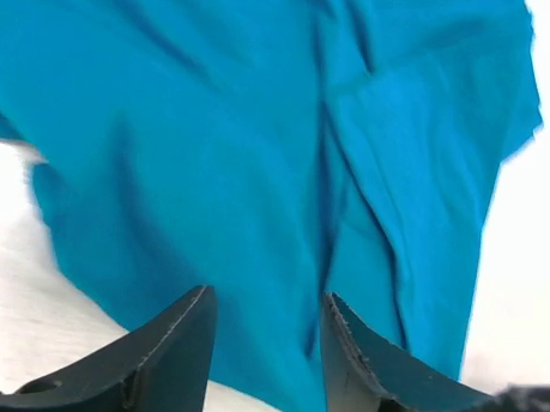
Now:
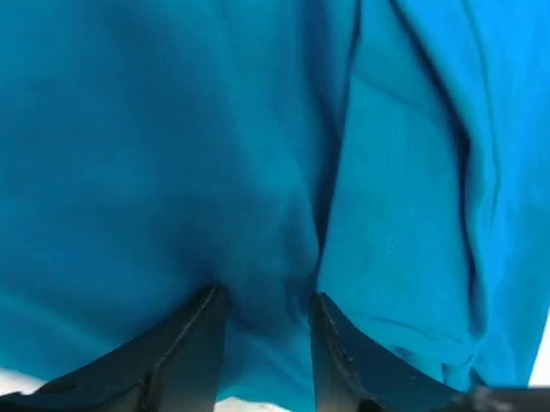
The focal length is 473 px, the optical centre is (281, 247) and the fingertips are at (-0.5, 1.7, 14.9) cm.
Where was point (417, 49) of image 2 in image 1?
[364, 202]
